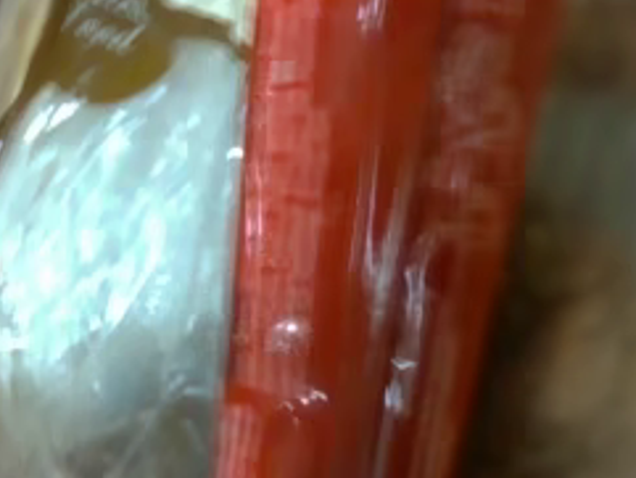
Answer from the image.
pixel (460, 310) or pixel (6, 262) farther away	Pixel (6, 262).
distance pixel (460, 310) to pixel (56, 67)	0.07 m.
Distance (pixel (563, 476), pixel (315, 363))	0.03 m.
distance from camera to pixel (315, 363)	0.08 m.
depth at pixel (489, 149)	0.08 m.
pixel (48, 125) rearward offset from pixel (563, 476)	0.03 m.
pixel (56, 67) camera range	0.12 m.
